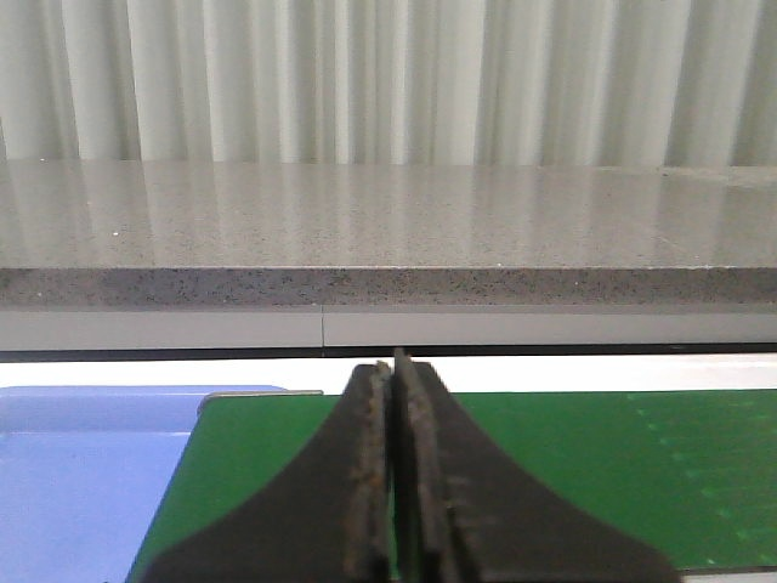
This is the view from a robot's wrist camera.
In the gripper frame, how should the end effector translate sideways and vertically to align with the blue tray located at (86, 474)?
0.205 meters to the left, then 0.208 meters down.
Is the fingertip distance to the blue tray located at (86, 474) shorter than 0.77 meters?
Yes.
